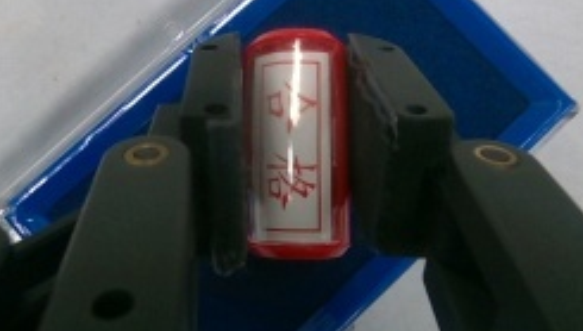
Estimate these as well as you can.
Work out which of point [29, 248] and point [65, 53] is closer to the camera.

point [29, 248]

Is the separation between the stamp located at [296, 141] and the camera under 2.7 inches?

No.

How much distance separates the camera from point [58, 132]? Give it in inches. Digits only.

5.8

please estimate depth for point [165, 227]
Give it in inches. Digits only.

2.6

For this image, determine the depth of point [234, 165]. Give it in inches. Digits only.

3.4

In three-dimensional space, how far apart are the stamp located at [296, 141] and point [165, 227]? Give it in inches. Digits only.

1.7

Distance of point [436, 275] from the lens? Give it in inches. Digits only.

3.5

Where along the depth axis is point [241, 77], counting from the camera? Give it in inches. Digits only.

3.9

